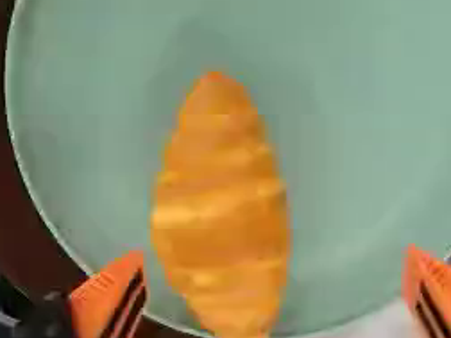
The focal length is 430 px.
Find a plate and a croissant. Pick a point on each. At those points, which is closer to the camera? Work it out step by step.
Plate: pixel (367, 13), depth ≈ 22.4 cm
Croissant: pixel (222, 213), depth ≈ 19.4 cm
Depths: 19.4 < 22.4
Closer to the camera: croissant
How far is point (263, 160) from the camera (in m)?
0.202
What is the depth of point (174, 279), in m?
0.203
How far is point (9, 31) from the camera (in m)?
0.187
